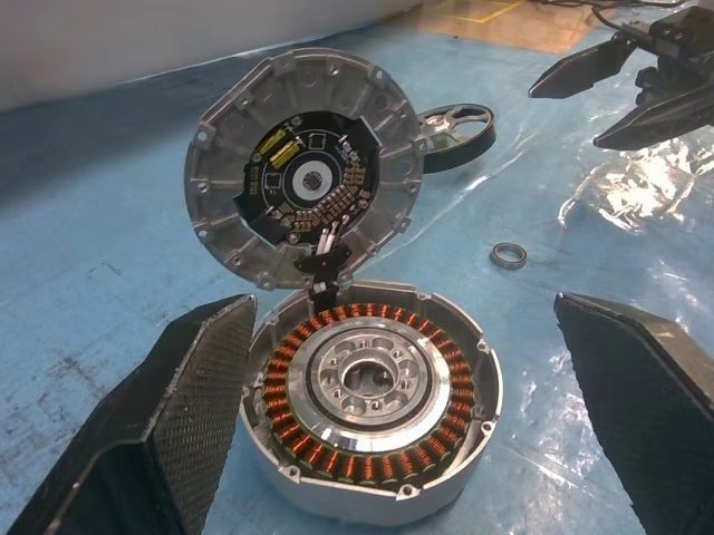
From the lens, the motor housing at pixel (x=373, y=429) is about 13.8 cm away.
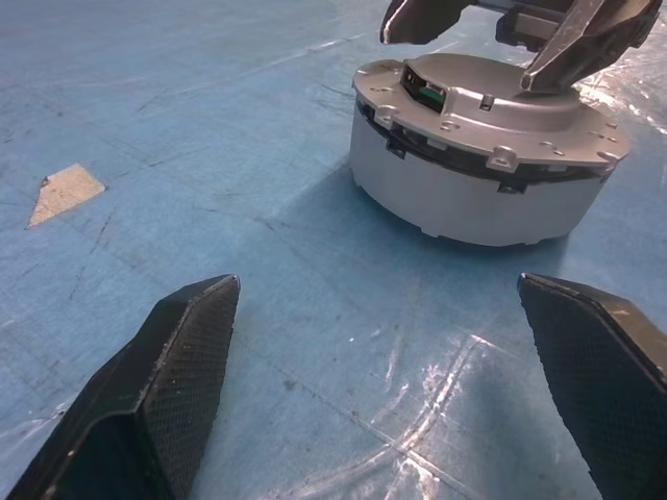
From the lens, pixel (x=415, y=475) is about 9.4 cm away.
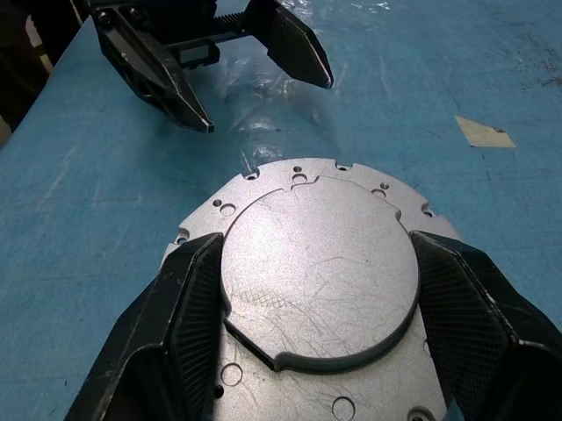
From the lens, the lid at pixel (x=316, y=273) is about 8.8 cm away.
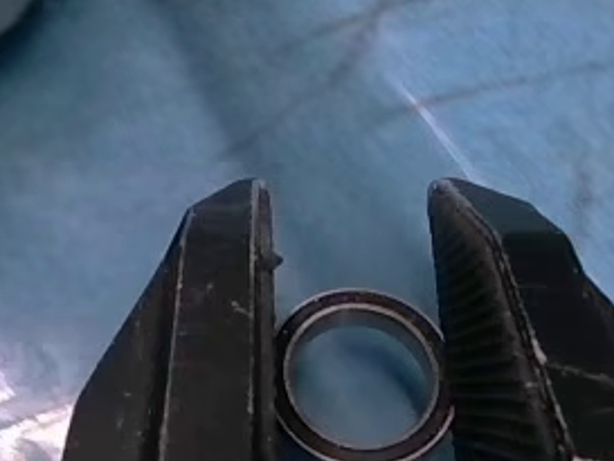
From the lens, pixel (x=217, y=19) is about 13.9 cm away.
